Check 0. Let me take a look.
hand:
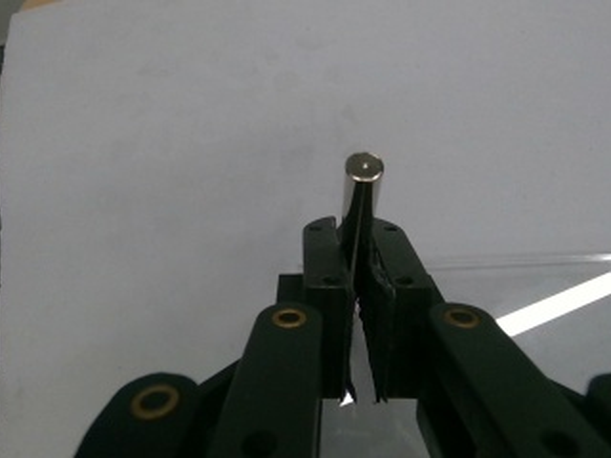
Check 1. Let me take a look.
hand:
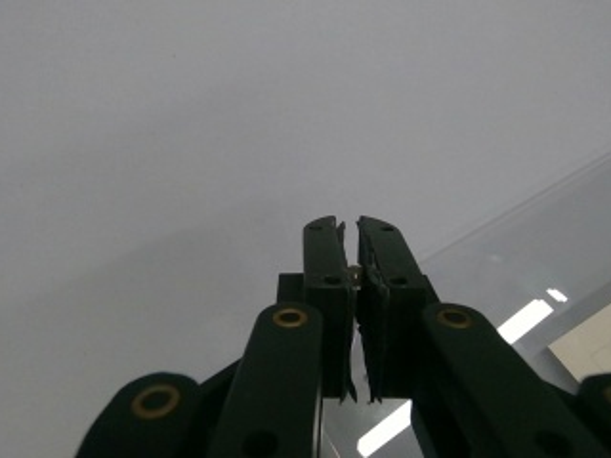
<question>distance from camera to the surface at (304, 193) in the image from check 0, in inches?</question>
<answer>5.9</answer>
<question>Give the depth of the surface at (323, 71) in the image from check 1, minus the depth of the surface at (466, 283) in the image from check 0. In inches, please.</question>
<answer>3.0</answer>
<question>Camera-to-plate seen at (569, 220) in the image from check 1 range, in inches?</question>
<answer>7.0</answer>
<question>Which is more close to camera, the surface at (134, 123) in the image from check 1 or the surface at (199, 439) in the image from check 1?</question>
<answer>surface at (199, 439) in the image from check 1</answer>
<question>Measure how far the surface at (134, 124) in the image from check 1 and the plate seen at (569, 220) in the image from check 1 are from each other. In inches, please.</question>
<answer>7.6</answer>
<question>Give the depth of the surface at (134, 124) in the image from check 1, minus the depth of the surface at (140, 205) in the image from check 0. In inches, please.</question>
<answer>1.2</answer>
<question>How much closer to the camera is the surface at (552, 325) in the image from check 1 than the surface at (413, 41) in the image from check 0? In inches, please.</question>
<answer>1.3</answer>
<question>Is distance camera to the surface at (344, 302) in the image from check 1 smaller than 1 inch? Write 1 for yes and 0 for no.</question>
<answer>0</answer>
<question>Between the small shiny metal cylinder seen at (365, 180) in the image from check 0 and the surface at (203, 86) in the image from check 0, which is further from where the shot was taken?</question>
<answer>surface at (203, 86) in the image from check 0</answer>
